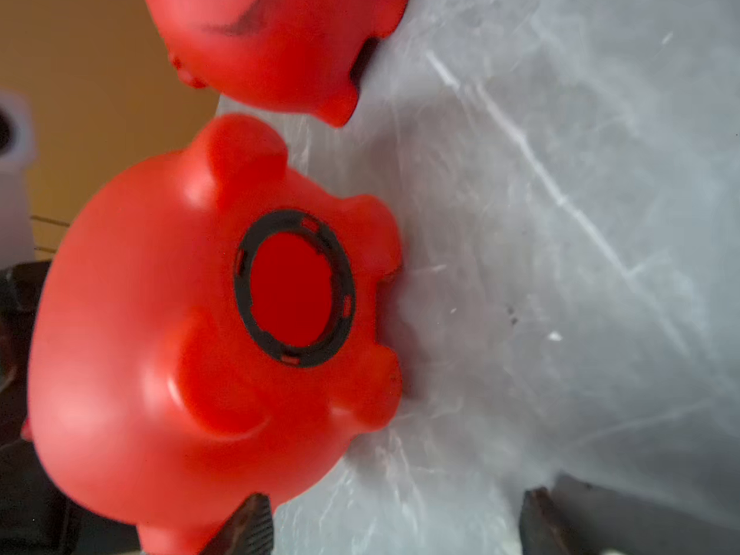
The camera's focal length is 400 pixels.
In the gripper's forward direction, the gap from the tips to the red plastic piggy bank located at 210,369 measures sixteen millimetres.
The lateral shift required before the jaws line up with the red plastic piggy bank located at 210,369 is forty-six millimetres to the left.
